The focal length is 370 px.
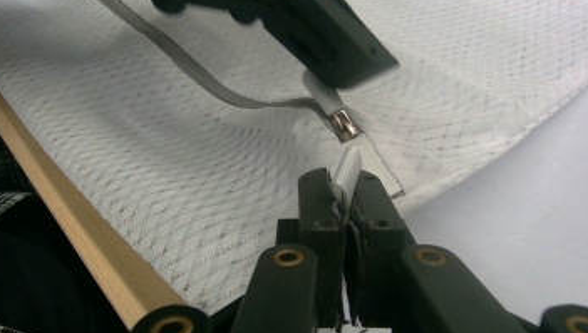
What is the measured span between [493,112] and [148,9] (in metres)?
0.226

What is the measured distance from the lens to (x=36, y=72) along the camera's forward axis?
0.720 ft

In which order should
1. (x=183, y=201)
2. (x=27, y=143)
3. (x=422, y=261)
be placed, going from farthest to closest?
(x=27, y=143) > (x=183, y=201) > (x=422, y=261)

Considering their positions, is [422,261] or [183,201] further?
[183,201]

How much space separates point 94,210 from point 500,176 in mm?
209

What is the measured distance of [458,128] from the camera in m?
0.176

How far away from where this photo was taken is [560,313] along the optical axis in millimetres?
54

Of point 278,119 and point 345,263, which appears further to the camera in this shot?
point 278,119

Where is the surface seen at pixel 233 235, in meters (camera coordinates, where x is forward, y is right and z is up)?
(0.142, -0.023, -0.027)

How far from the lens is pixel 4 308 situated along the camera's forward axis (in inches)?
8.72

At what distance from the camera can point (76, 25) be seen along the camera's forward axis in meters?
0.239

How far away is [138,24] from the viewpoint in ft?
0.775

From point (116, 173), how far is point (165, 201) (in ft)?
0.106

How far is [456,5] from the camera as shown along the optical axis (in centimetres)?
25.6

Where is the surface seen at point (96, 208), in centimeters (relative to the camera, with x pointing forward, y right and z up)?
(17.4, -9.4, -2.0)

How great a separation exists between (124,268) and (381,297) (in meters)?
0.137

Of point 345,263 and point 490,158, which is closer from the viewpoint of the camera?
point 345,263

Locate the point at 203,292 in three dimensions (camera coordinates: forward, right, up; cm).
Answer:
(12.6, -3.1, -4.4)

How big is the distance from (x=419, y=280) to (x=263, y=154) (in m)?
0.117

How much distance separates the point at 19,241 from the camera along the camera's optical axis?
0.824 ft

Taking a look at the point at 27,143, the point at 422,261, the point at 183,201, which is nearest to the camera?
the point at 422,261

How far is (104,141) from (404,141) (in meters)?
0.149

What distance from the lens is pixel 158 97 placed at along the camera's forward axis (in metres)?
0.202
